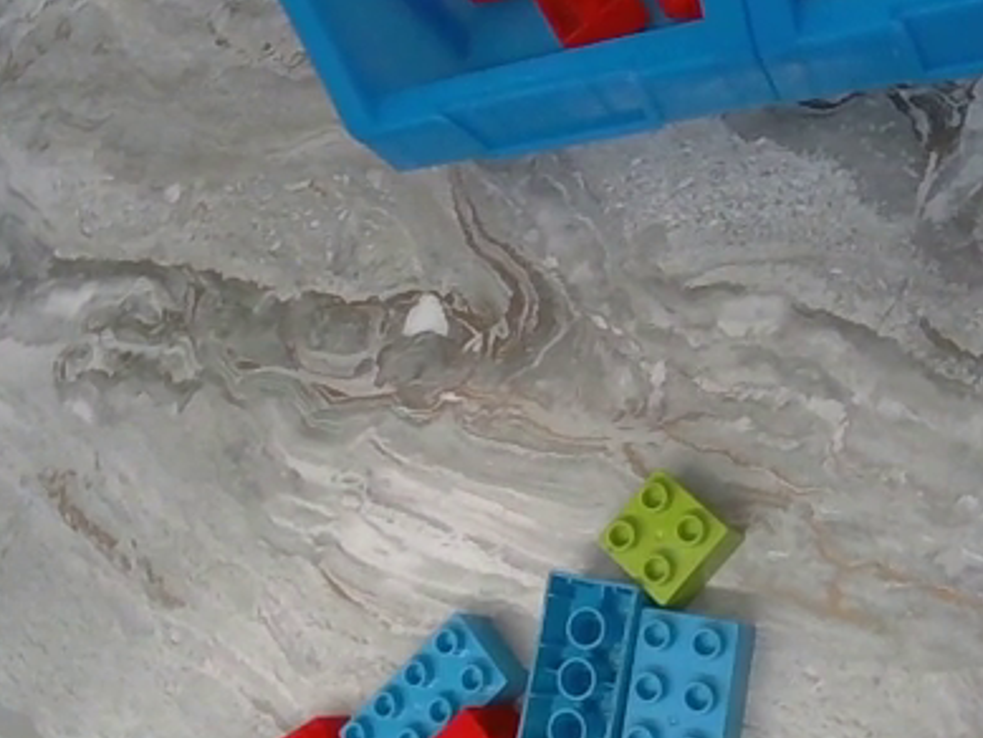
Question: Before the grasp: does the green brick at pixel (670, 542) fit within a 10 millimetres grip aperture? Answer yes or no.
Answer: No

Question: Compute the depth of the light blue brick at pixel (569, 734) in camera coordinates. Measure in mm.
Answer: 312

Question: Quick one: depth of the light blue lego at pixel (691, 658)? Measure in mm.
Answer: 297

